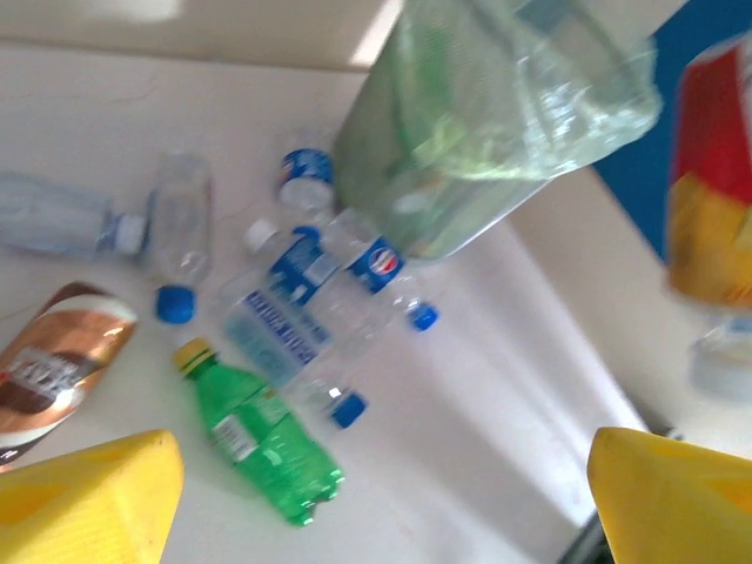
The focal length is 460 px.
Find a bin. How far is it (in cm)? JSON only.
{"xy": [505, 105], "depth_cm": 36.3}
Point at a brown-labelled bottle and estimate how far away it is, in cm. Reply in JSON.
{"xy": [59, 366], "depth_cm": 29.1}
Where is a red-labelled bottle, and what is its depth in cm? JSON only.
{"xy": [711, 200], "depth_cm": 16.6}
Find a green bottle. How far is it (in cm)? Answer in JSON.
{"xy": [259, 432], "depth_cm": 33.2}
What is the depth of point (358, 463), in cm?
41.9
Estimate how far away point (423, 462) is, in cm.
45.4
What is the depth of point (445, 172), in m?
0.434
